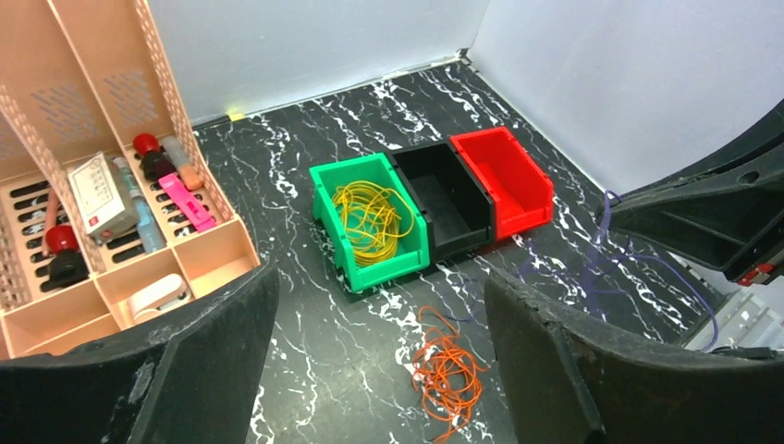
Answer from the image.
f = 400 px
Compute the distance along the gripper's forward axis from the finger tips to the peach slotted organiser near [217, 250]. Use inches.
8.5 in
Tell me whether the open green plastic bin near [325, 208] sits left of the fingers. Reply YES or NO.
YES
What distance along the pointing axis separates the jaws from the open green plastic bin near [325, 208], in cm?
28.1 cm
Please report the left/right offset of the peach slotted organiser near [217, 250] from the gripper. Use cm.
Left by 20.9 cm
